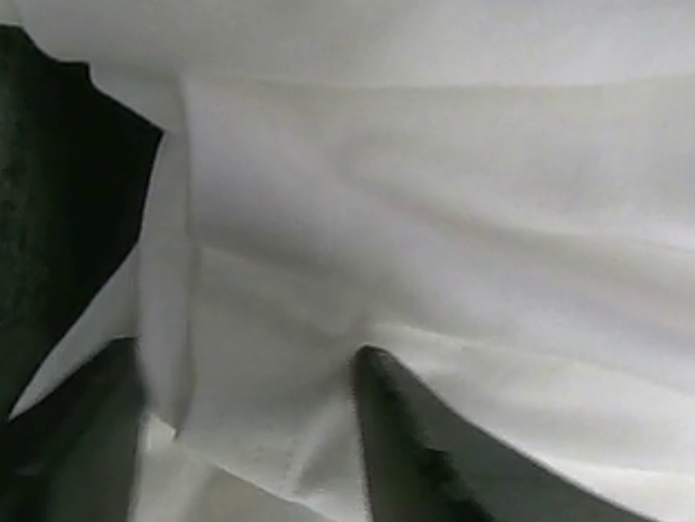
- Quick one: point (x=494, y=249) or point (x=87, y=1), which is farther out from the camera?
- Point (x=494, y=249).
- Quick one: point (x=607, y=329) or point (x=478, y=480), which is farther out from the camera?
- Point (x=607, y=329).
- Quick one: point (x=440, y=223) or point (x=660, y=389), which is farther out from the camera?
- Point (x=660, y=389).
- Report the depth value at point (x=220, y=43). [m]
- 0.127 m.
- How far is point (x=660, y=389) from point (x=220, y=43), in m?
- 0.104 m.
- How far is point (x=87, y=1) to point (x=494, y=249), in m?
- 0.076 m.
